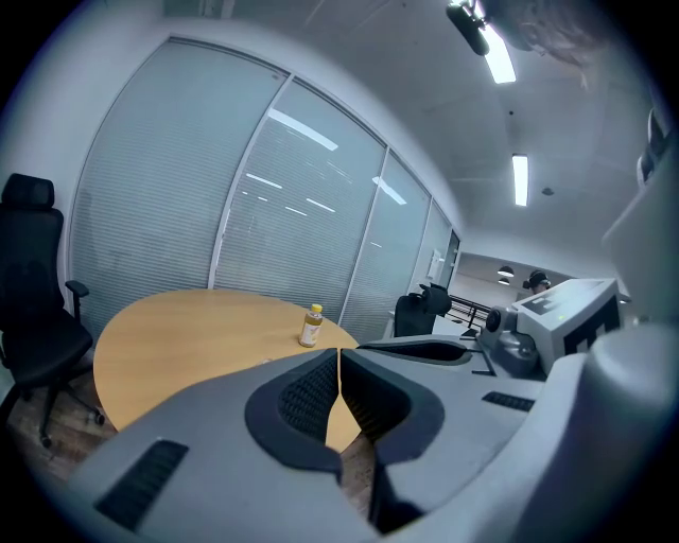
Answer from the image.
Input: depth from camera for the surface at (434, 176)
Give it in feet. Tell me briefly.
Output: The depth is 6.5 feet.
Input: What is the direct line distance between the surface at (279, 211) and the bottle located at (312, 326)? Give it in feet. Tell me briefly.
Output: Around 2.6 feet.
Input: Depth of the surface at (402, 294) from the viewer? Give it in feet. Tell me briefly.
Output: It's about 6.8 feet away.
